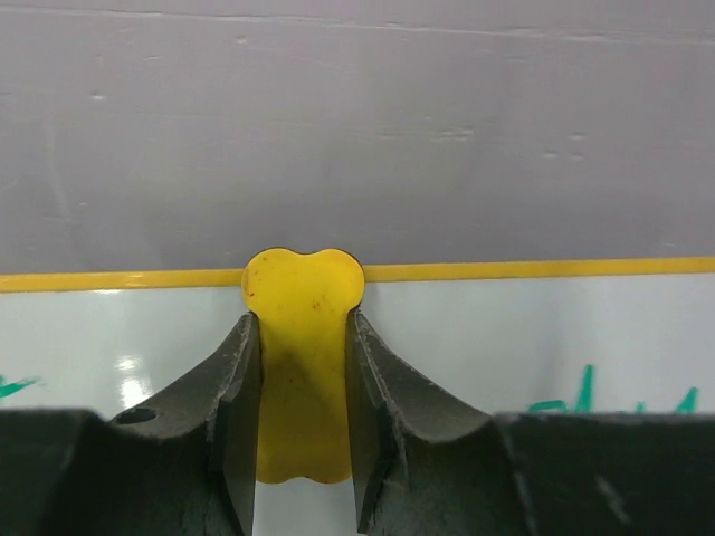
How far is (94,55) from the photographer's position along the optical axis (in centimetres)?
20.0

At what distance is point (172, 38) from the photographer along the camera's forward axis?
19.6 centimetres

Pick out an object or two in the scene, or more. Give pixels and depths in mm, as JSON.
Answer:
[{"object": "yellow eraser", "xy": [303, 279], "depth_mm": 146}]

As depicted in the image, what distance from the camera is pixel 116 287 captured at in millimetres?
148

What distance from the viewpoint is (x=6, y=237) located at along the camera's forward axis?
286mm

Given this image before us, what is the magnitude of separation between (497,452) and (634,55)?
0.756ft

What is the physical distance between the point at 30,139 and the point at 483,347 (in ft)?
0.78

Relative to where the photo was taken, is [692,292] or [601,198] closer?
[692,292]

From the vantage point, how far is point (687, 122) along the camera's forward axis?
241mm

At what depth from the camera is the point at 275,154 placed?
0.805 feet

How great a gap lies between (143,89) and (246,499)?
192 millimetres

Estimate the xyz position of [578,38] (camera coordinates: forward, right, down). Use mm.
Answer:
(207, 90, -94)

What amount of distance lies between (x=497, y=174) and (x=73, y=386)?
8.62 inches

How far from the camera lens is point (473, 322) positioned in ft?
0.55

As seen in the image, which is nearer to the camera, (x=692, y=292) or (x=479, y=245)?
(x=692, y=292)

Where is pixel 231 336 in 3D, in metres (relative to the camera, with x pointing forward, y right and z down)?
(0.117, -0.031, 0.017)

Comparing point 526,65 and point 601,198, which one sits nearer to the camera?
point 526,65

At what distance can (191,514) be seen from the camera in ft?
0.20
